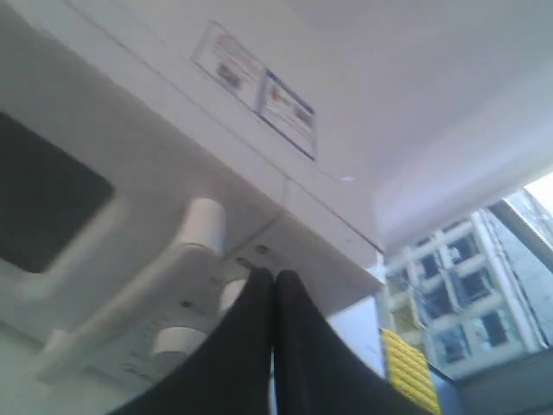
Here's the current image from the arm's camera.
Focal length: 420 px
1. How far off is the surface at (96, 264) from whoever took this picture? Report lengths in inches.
10.2 inches
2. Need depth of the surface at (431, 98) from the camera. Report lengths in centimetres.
65.0 centimetres
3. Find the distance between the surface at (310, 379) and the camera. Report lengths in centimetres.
6.8 centimetres
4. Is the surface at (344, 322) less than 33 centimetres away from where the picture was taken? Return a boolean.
false
